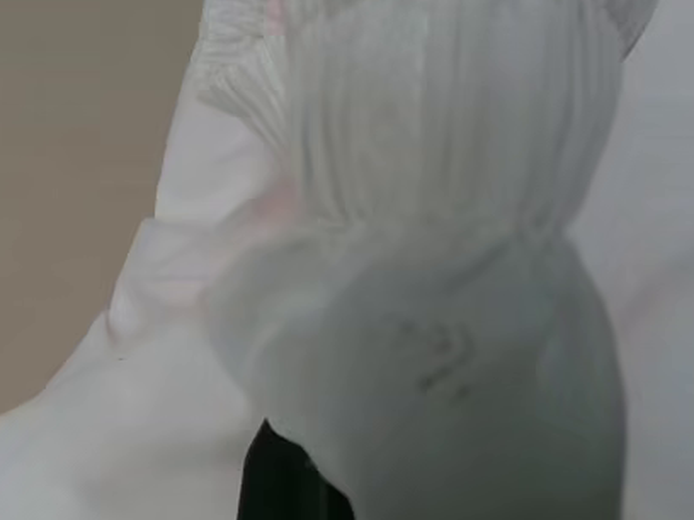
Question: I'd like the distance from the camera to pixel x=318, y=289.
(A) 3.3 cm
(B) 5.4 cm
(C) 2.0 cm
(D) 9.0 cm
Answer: D

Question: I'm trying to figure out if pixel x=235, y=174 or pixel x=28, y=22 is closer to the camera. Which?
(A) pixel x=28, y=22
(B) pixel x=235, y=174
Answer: B

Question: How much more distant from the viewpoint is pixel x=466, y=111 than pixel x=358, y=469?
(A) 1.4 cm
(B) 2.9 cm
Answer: B

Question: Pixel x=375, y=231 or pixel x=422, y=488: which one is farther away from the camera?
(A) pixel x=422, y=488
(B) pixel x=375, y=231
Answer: B

